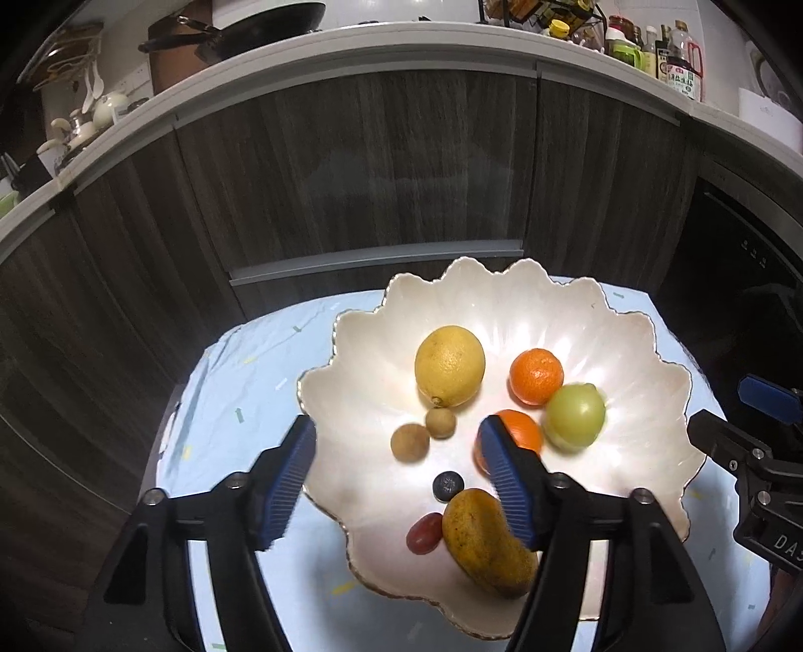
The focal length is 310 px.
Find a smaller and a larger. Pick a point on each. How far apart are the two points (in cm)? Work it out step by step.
Smaller: at (440, 423), depth ≈ 20.8 cm
Larger: at (409, 443), depth ≈ 19.8 cm
Difference in the image plane ≈ 2.5 cm
Depth difference = 20.8 − 19.8 = 1.0 cm
Total distance = √(difference in the image plane² + depth difference²) = √(2.5² + 1.0²) = 2.7 cm
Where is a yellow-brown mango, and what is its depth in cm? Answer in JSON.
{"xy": [485, 541], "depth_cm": 13.0}
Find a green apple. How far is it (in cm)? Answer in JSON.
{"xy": [575, 415], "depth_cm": 17.4}
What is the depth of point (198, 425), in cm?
23.5
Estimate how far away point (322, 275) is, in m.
0.56
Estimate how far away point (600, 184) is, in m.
0.43
